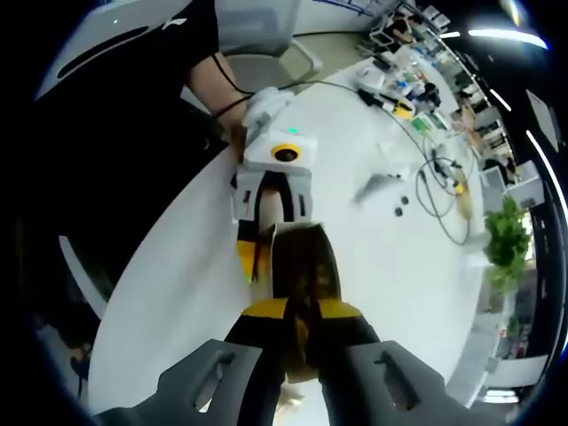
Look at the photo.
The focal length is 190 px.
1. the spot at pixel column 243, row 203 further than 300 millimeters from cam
No.
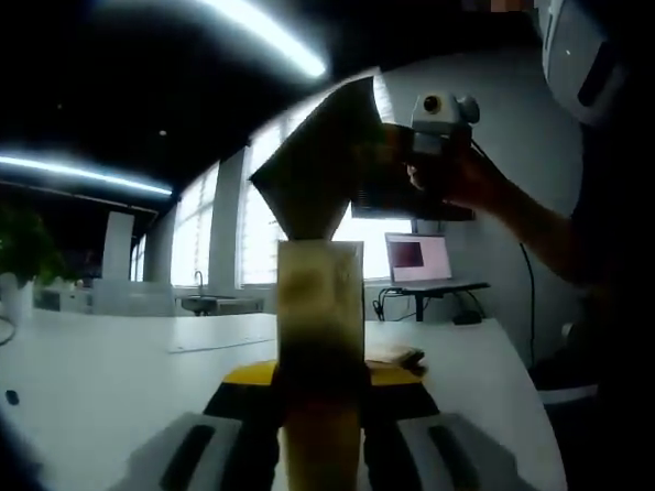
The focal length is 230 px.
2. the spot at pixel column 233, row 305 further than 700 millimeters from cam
Yes.
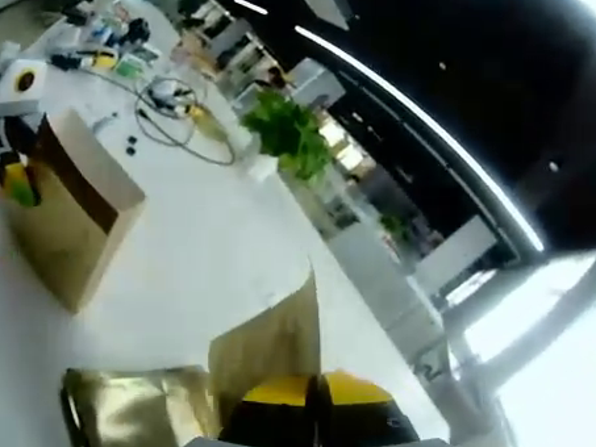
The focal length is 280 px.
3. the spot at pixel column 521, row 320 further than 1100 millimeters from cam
Yes.
